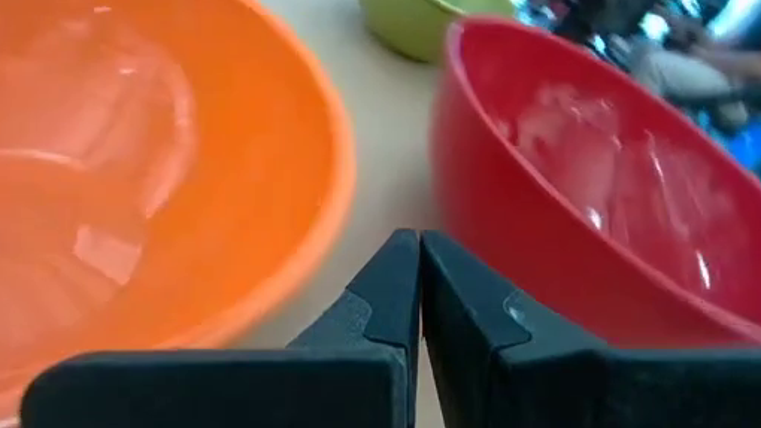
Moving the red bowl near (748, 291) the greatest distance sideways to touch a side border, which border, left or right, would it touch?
Left.
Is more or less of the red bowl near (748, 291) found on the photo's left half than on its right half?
Less.
